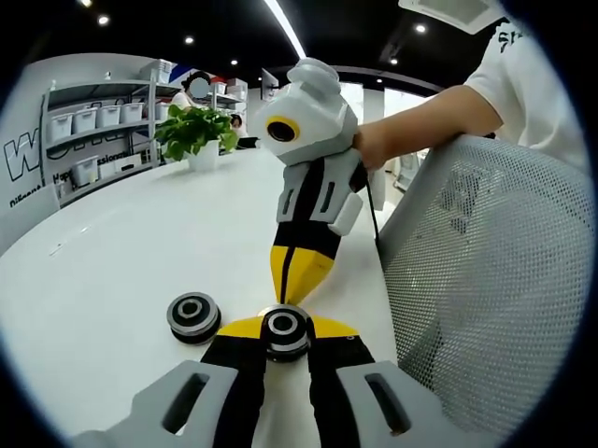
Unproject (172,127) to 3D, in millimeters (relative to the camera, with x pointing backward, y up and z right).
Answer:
(-583, 387, -477)

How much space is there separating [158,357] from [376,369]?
0.475 ft

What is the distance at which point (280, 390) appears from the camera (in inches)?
3.60

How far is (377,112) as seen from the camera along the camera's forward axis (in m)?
4.518

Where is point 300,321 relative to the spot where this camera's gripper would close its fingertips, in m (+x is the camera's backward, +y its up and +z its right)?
(-0.008, -0.005, -0.001)

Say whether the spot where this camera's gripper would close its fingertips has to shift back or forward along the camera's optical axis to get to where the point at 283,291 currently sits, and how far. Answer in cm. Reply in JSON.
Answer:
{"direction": "forward", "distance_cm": 3.3}

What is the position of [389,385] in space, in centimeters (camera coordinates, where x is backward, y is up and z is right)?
(-4.5, -5.3, 3.1)

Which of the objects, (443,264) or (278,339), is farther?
(443,264)

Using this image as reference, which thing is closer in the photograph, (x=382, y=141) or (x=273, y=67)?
(x=382, y=141)

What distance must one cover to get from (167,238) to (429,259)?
0.337 m

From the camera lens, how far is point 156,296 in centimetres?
15.2

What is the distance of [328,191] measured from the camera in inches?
5.85

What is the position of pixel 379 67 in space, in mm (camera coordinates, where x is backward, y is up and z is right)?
(-3330, 3924, 2054)

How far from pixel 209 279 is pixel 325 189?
143mm

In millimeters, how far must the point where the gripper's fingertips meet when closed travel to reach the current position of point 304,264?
40

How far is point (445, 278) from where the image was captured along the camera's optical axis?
13.4 centimetres

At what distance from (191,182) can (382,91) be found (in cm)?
592.6

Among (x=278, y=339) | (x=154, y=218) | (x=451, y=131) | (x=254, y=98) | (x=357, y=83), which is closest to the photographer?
(x=278, y=339)

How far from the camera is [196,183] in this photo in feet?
1.808

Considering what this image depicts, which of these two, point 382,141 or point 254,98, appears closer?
point 382,141

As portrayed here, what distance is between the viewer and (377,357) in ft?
0.365

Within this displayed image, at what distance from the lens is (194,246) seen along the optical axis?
236 millimetres

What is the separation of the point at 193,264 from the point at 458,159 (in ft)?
1.082

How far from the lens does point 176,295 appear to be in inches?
6.21

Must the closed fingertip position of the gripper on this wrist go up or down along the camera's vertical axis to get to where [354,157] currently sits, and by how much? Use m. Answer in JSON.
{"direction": "up", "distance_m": 0.113}

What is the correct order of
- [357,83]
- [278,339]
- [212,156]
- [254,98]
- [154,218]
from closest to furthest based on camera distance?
[278,339]
[154,218]
[212,156]
[357,83]
[254,98]

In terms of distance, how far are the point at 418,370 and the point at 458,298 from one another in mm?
64
